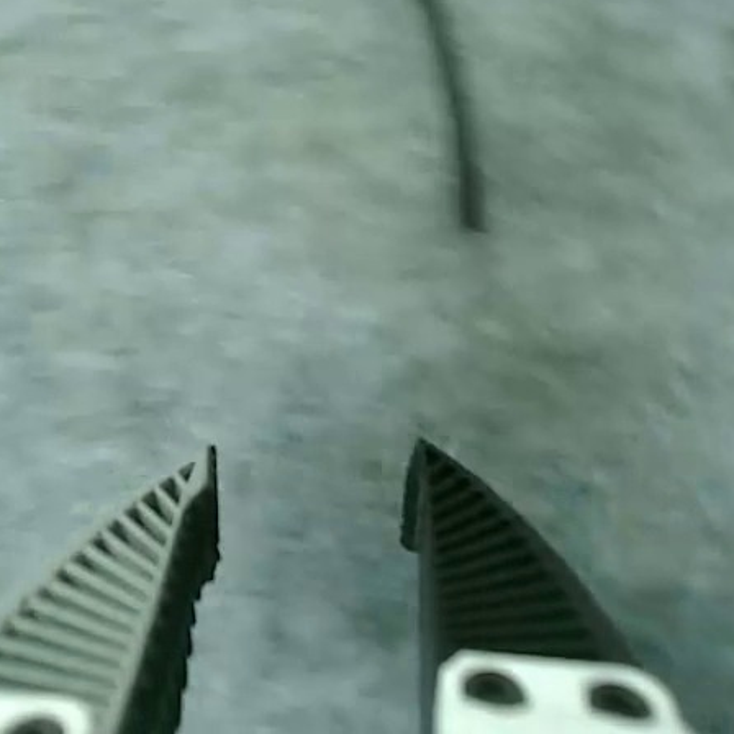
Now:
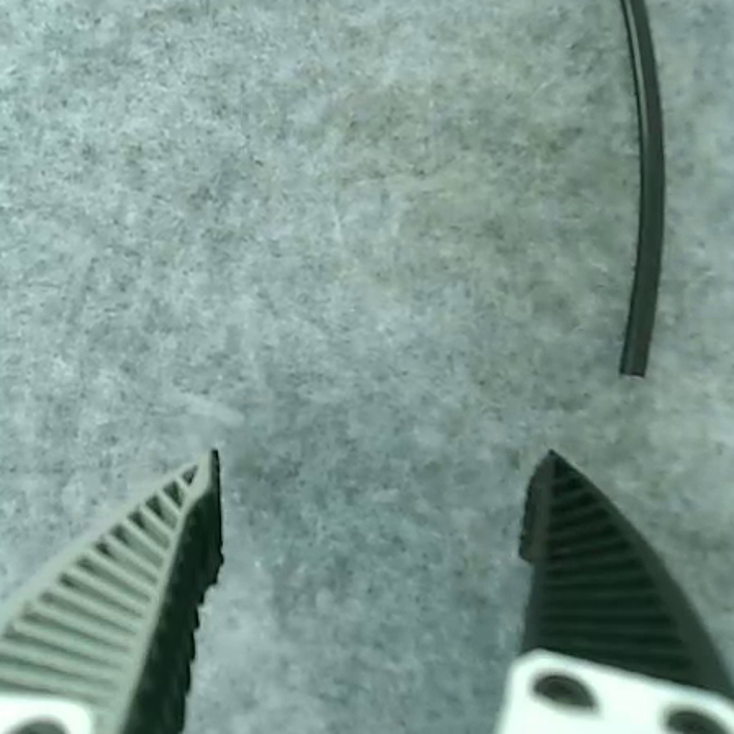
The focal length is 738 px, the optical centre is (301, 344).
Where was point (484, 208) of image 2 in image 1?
[302, 128]
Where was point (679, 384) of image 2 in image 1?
[517, 227]
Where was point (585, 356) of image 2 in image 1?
[425, 227]
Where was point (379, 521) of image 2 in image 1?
[274, 423]
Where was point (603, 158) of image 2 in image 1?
[397, 56]
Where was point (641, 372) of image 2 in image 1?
[477, 225]
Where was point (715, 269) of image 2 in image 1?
[523, 120]
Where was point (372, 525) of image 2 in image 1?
[269, 427]
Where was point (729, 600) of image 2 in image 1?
[619, 406]
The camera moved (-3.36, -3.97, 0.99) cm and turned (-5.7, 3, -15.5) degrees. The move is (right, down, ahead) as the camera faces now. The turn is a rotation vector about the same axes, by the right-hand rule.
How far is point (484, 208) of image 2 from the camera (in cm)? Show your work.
Match in image 1: (302, 128)
Lens distortion: small
Corrected for the turn = (302, 128) rotated by (5.7, -3, 15.5) degrees = (333, 50)
Shift in y = 50 - 208 = -158 px
Pixels from centre = 50 - 344 = -294 px
Depth = (focal length * move down - pixels from centre * move ahead) / shift = (738 * (-3.97) - (-294) * 0.99) / (-158) = (-2929.86 - (-291.06)) / (-158) = -2638.8 / (-158) = 16.7 cm
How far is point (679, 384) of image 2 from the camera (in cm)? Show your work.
Match in image 1: (517, 227)
Lens distortion: small
Corrected for the turn = (517, 227) rotated by (5.7, -3, 15.5) degrees = (512, 211)
Shift in y = 211 - 384 = -173 px
Pixels from centre = 211 - 344 = -133 px
Depth = (focal length * move down - pixels from centre * move ahead) / shift = (738 * (-3.97) - (-133) * 0.99) / (-173) = (-2929.86 - (-131.67)) / (-173) = -2798.19 / (-173) = 16.2 cm
